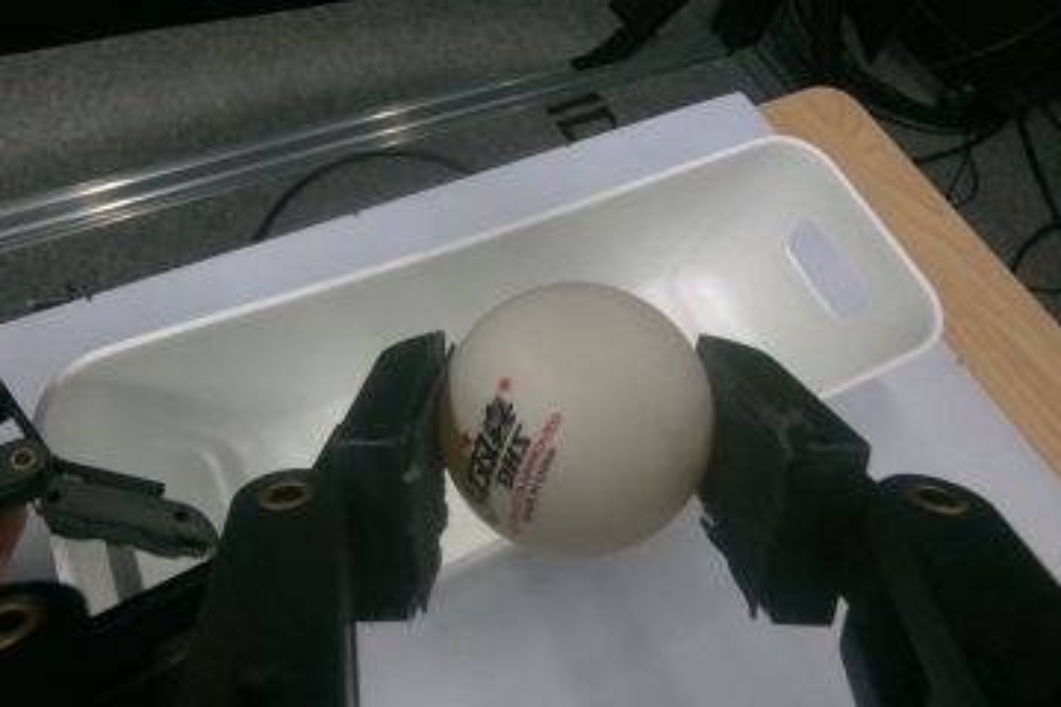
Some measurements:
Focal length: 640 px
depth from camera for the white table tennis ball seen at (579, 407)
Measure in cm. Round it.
Depth: 8 cm.
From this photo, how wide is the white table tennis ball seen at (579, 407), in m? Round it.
I'd say 0.04 m.
